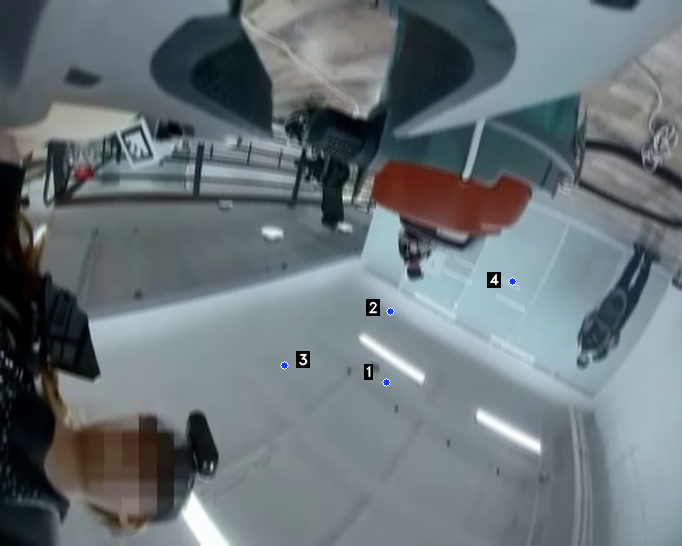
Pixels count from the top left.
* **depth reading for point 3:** 3.8 metres
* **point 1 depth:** 4.0 metres
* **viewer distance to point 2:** 4.7 metres
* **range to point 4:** 3.0 metres
